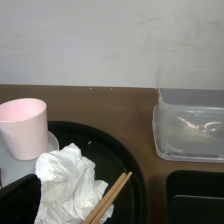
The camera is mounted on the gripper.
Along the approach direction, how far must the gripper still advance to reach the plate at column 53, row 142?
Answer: Estimated 0.23 meters.
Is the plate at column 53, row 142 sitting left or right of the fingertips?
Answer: Confirmed: left.
